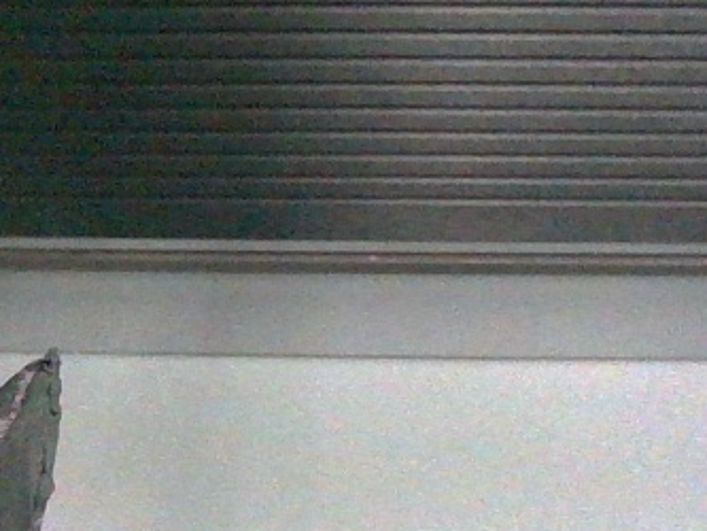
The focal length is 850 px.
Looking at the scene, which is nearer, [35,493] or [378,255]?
[35,493]

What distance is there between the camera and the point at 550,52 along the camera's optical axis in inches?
27.24

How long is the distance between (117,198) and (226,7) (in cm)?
20.7

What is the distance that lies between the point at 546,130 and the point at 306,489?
392 mm

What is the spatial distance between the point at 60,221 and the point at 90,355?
0.732 feet

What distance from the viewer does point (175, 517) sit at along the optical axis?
778mm

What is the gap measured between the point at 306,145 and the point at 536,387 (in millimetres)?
380

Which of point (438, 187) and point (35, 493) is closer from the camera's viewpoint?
point (35, 493)

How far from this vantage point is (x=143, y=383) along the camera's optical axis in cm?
91.7

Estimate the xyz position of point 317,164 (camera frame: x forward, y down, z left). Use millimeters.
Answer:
(748, -90, 32)

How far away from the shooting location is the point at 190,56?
68.8cm

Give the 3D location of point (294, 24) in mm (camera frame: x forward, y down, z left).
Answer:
(676, -196, 48)

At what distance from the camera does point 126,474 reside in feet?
2.674

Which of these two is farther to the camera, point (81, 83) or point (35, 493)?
point (81, 83)

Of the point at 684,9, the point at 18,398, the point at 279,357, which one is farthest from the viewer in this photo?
the point at 279,357

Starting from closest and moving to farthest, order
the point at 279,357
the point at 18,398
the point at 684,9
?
the point at 18,398, the point at 684,9, the point at 279,357

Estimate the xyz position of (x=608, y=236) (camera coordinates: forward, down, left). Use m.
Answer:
(0.790, -0.028, -0.233)

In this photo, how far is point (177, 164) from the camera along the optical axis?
74.5cm

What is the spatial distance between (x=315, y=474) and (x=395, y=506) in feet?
0.269

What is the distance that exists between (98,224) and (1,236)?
0.313 feet

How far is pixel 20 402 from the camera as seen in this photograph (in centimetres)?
9.1

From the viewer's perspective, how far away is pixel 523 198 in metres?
0.769

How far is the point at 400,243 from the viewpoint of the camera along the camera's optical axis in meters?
0.794
